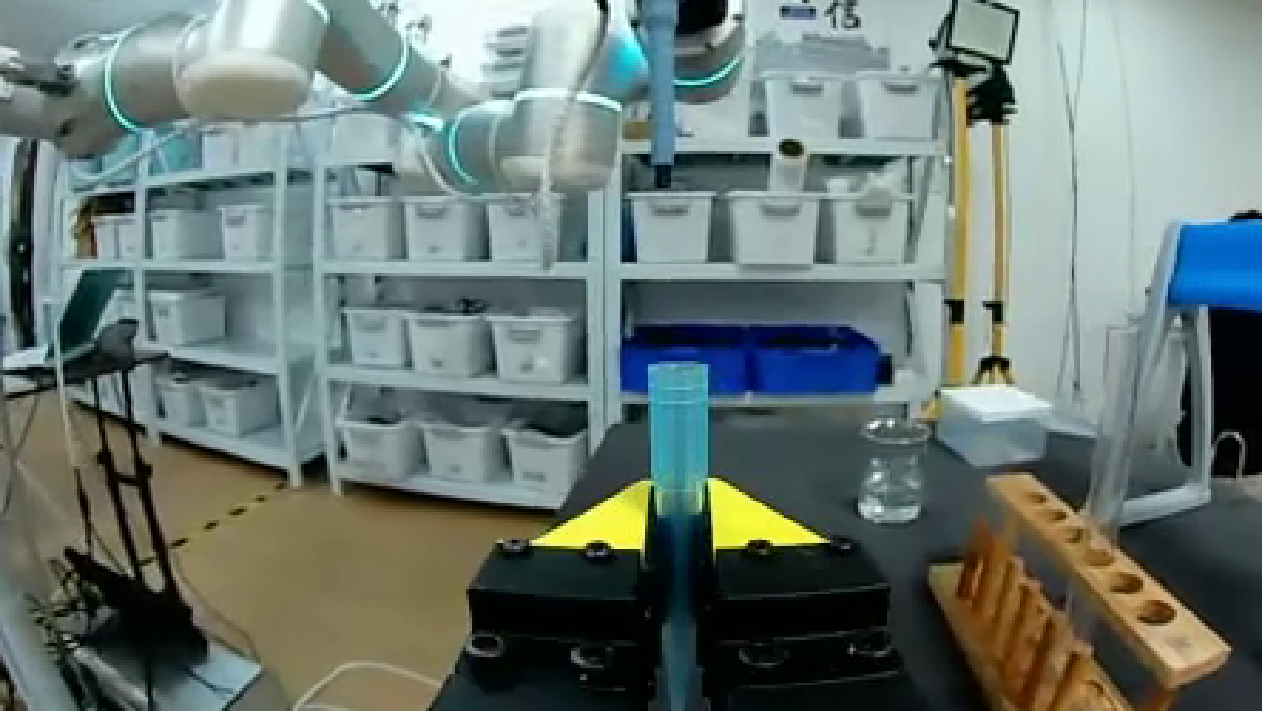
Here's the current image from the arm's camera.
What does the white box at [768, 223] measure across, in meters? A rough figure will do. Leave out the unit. 0.3
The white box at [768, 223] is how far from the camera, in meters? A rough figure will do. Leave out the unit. 1.9
